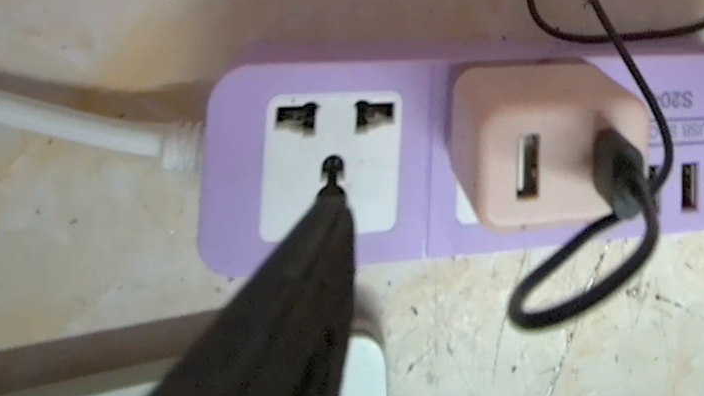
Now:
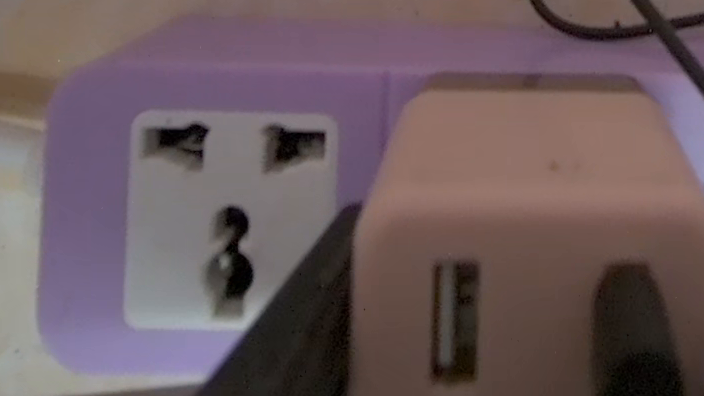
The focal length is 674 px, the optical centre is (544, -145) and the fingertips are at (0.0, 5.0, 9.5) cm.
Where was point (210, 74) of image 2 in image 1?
[318, 69]
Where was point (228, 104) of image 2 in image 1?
[331, 88]
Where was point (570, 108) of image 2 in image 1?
[562, 70]
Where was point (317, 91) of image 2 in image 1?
[389, 77]
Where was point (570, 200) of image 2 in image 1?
[579, 103]
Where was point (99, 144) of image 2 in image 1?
[246, 118]
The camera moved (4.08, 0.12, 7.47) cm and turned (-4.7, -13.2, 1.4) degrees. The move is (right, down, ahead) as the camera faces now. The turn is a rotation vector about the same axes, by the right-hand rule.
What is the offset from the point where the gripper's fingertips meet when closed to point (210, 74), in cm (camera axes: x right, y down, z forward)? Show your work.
Match in image 1: (318, 69)
Lens distortion: small
With the camera's turn undone = (318, 69) rotated by (4.7, 13.2, -1.4) degrees = (488, 4)
Parallax in x = 488 − 210 = 278 px
Pixels from centre = 488 − 544 = -56 px
Depth = (focal length × move right − pixels from centre × move ahead) ÷ parallax = (674 × 4.08 − (-56) × 7.47) ÷ 278 = (2749.92 − (-418.32)) ÷ 278 = 3168.24 ÷ 278 = 11.4 cm
Right of the camera ≈ -5.7 cm
Down from the camera ≈ 3.5 cm
From the fingertips = (right, down, depth) − fingertips = (-5.7, 3.5, 11.4) − (0.0, 5.0, 9.5) = (-5.7, -1.5, 1.9) cm
Would the fingertips close on that exact spot? no
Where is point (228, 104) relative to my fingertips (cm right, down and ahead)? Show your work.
Match in image 1: (331, 88)
Lens distortion: small
With the camera's turn undone = (331, 88) rotated by (4.7, 13.2, -1.4) degrees = (501, 22)
Parallax in x = 501 − 228 = 273 px
Pixels from centre = 501 − 544 = -43 px
Depth = (focal length × move right − pixels from centre × move ahead) ÷ parallax = (674 × 4.08 − (-43) × 7.47) ÷ 273 = (2749.92 − (-321.21)) ÷ 273 = 3071.13 ÷ 273 = 11.2 cm
Right of the camera ≈ -5.3 cm
Down from the camera ≈ 3.9 cm
From the fingertips = (right, down, depth) − fingertips = (-5.3, 3.9, 11.2) − (0.0, 5.0, 9.5) = (-5.3, -1.1, 1.7) cm
Would the fingertips close on that exact spot? no
